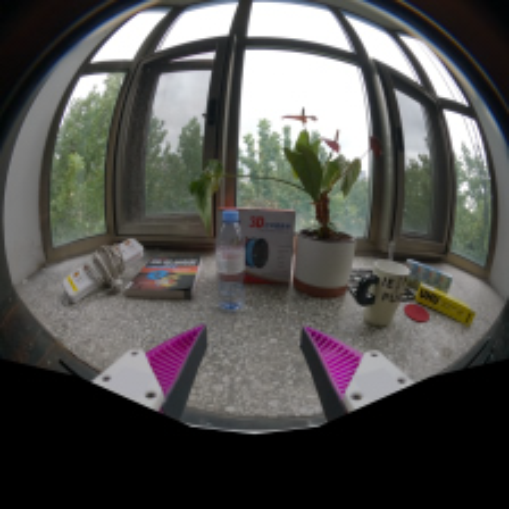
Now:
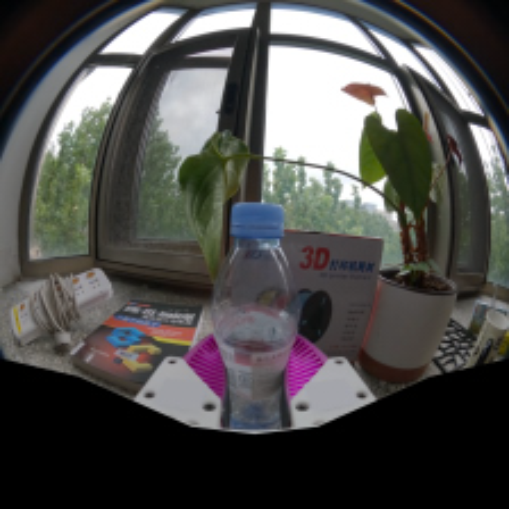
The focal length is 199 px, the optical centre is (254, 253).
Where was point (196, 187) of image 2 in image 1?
[198, 192]
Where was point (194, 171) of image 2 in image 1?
[196, 185]
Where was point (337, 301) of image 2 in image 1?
[271, 244]
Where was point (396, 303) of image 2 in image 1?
[303, 245]
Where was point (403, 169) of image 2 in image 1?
[306, 174]
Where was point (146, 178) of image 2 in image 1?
[151, 170]
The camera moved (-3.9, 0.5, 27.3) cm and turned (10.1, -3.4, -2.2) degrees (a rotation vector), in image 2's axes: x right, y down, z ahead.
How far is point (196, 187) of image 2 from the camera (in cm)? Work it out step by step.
In image 1: (198, 192)
Lens distortion: too large to triangulate
Depth by eye ≈ 20.6 cm
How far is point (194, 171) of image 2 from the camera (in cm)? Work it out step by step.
In image 1: (196, 185)
Lens distortion: too large to triangulate
Depth by eye ≈ 20.3 cm
